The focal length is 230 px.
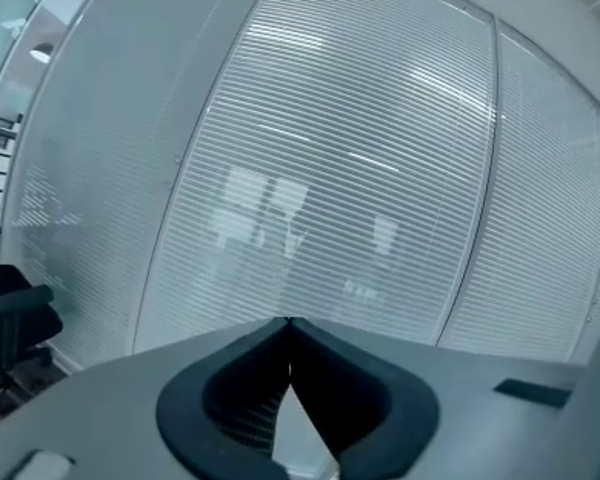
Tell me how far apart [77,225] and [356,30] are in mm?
1444

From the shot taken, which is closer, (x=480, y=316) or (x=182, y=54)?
(x=182, y=54)

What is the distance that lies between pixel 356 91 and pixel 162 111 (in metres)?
0.746

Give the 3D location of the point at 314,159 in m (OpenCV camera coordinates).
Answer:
(0.052, -0.274, 0.754)

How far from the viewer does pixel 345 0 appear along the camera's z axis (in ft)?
2.230

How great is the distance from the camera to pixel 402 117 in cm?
74.6

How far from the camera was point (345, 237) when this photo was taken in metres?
0.783

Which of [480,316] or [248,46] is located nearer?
[248,46]

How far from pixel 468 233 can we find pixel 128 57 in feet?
5.297

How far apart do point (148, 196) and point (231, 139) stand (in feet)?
1.245

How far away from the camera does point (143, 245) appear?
763 mm

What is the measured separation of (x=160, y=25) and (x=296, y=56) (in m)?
0.670

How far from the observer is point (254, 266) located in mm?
786

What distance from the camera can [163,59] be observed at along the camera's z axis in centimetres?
68.7

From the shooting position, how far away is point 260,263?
30.90 inches

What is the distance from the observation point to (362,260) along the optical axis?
79.2 cm

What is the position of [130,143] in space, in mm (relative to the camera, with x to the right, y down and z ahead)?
(-669, -363, 722)

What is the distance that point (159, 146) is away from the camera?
728 millimetres

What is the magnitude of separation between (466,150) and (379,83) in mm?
429

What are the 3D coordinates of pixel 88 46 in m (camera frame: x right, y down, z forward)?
(-1.080, -0.954, 0.651)
